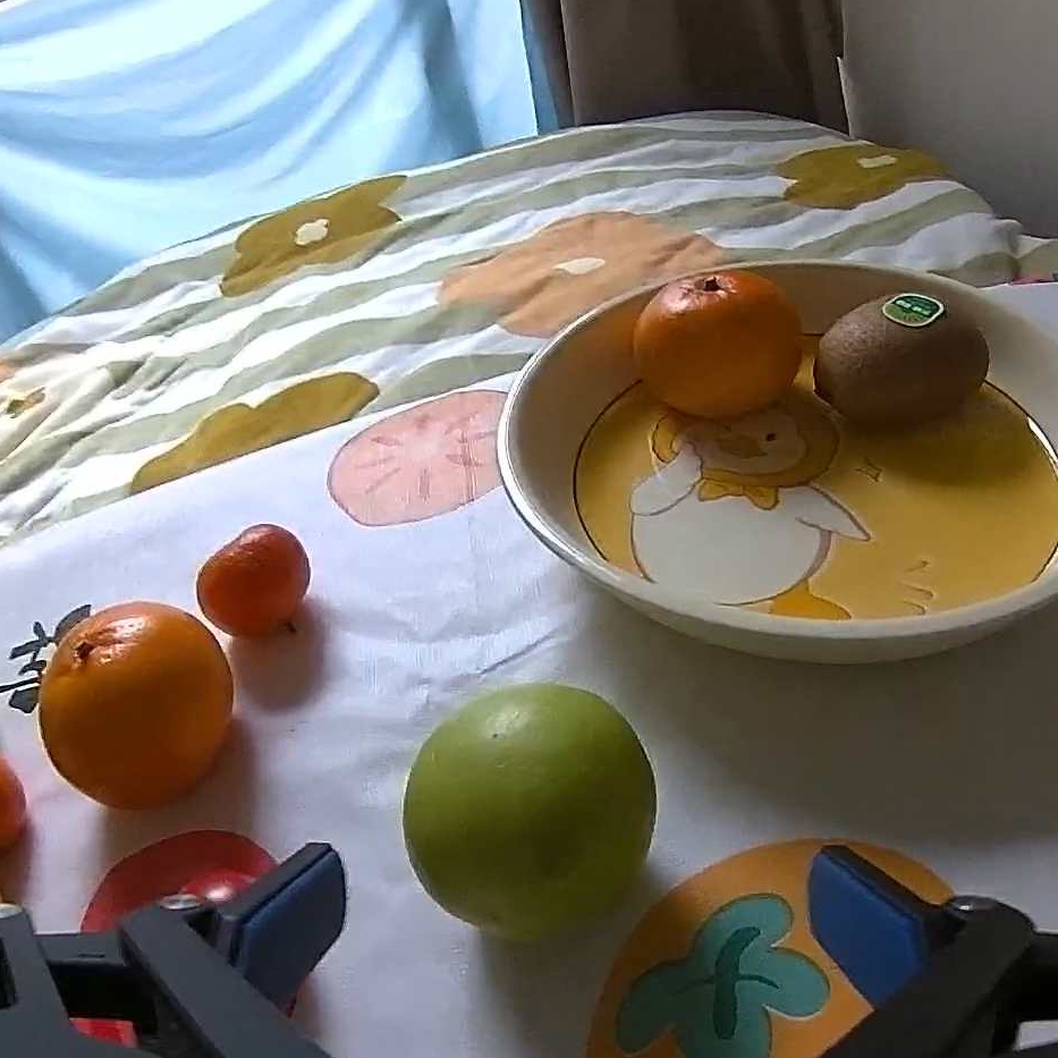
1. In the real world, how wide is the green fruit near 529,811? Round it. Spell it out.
five centimetres
